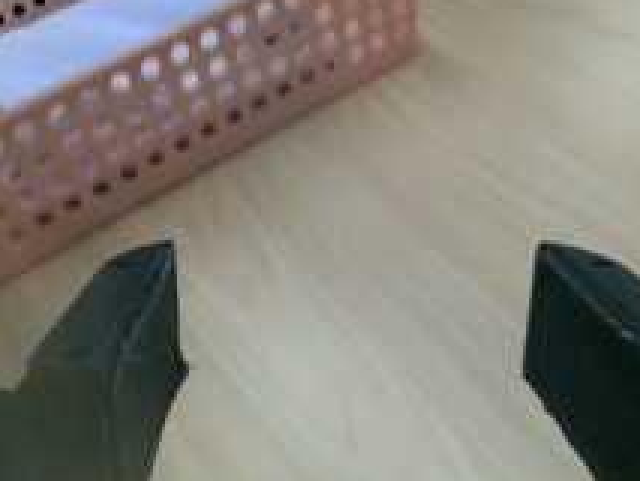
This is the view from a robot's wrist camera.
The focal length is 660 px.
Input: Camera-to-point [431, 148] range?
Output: 32.4 centimetres
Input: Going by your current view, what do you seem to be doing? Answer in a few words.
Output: Unclear; open gripper over a table
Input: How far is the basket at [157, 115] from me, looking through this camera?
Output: 30.4 centimetres
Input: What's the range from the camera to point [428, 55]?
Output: 37.6 centimetres
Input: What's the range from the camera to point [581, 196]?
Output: 28.7 centimetres
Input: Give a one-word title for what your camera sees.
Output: Basket
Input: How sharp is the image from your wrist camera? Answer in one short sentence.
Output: The image is rather soft and blurry.
